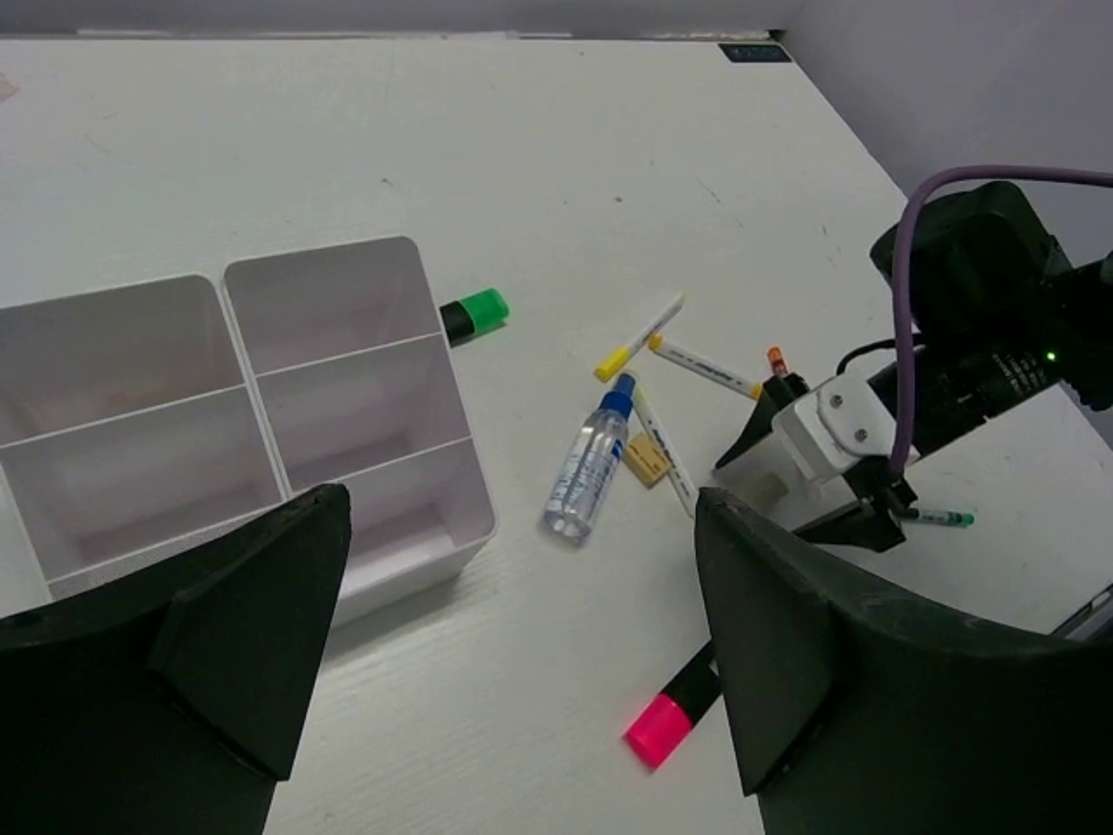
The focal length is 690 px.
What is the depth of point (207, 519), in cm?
37.4
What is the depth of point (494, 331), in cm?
50.1
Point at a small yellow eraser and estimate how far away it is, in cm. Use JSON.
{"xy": [644, 456], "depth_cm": 47.7}
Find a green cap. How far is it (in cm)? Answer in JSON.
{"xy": [489, 308], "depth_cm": 48.9}
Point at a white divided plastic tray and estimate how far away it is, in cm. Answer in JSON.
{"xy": [171, 407], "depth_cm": 28.7}
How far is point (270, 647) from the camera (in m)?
0.11
